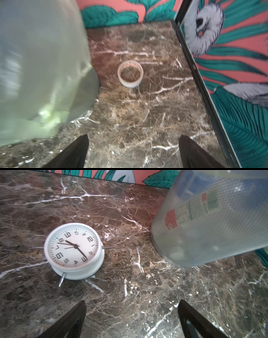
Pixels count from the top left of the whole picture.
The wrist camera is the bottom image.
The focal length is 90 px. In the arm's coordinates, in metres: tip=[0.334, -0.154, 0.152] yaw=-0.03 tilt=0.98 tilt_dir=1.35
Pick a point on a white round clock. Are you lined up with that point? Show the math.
White round clock: at (74, 248)
Going straight down, the gripper lands at: (113, 305)
Offset right in the picture ~ -0.094 m
Offset up in the picture ~ 0.098 m
Picture right, in the arm's axes = (cos(yaw), sin(yaw)) = (cos(-0.03), sin(-0.03)) = (1.000, -0.030)
Picture up, in the arm's axes = (-sin(yaw), cos(yaw)) = (0.030, 1.000)
Move = offset right * picture right + offset up * picture up = -0.094 * (1.000, -0.030) + 0.098 * (0.030, 1.000) = (-0.091, 0.101) m
New position = tip + move = (0.334, -0.154) + (-0.091, 0.101) = (0.243, -0.053) m
Distance to move = sqrt((-0.091)**2 + 0.101**2) = 0.136 m
Lined up (within 0.02 m)? 0.136 >= 0.02, so no
